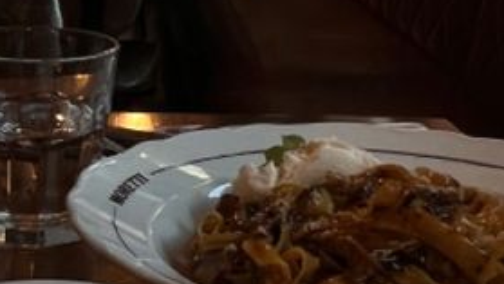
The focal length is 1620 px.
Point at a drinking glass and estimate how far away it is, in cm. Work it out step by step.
Pixel: (24, 125)
Opposite edges: (6, 245), (38, 26)
Size in the image = sqrt((38 - 6)^2 + (245 - 26)^2) = 221 px
Physical size: about 9.1 cm
Depth = focal length * physical size / size in the image = 1620 * 9.1 / 221 = 66.7 cm
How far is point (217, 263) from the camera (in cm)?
62.3
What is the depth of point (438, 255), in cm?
62.3
